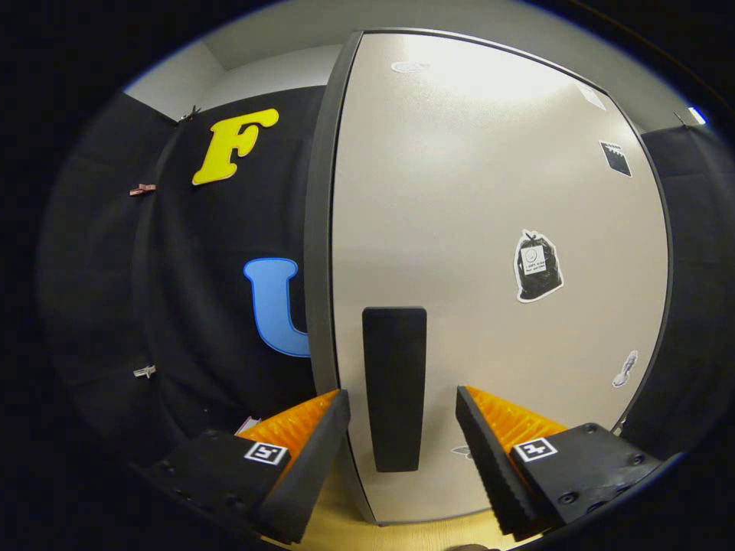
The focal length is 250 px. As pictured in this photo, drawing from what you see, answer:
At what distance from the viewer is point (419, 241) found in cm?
15.7

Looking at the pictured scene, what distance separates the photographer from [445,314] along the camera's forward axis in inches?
6.15

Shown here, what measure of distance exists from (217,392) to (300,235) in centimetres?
62.9

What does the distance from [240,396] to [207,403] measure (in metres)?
0.17

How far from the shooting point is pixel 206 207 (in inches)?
24.42

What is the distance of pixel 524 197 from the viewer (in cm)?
15.1

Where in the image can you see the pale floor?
[343, 528]

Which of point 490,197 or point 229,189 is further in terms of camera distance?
point 229,189

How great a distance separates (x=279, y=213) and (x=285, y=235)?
0.07 m

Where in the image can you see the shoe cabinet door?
(488, 252)

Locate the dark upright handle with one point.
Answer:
(394, 387)

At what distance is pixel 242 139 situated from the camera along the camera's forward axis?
0.61m

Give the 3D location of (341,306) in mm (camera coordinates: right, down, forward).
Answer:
(-18, 23, 165)

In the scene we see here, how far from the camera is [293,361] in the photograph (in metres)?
0.65

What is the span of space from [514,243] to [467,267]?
1.61 inches

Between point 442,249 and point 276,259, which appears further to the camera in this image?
point 276,259

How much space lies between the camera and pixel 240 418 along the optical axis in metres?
0.62

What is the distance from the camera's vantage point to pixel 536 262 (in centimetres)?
15.1

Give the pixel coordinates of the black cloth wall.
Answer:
(174,306)

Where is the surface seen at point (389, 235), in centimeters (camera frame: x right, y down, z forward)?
(1.4, -3.0, 15.9)
